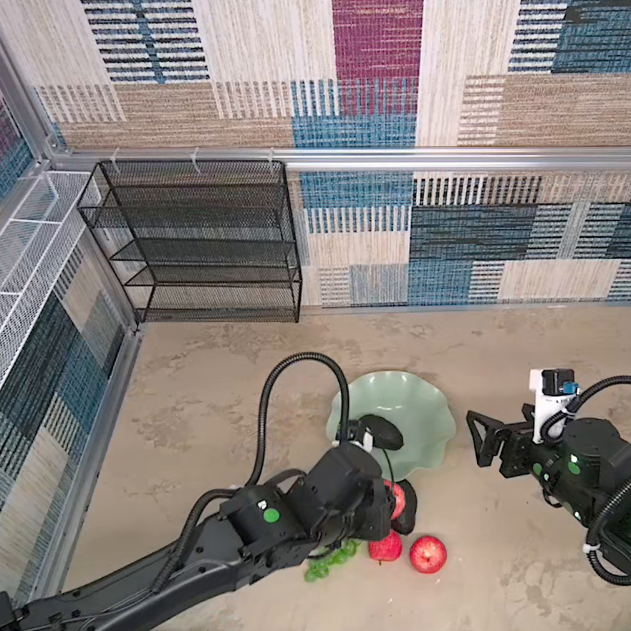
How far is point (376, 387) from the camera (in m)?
1.043
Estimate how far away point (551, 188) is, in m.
1.050
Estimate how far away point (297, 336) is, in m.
1.182
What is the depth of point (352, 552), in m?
0.873
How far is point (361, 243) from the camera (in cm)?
114.4
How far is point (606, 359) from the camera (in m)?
1.142
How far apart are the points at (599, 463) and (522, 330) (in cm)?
67.0
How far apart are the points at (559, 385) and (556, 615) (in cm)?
40.1
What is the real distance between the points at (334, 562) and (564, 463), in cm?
42.8
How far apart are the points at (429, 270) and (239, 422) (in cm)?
51.9
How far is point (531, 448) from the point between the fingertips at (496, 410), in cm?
10.7
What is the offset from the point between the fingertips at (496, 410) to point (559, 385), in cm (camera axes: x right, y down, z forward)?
4.5, -4.1, -12.7
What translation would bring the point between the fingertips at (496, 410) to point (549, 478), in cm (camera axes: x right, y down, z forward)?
3.4, 6.9, -12.7
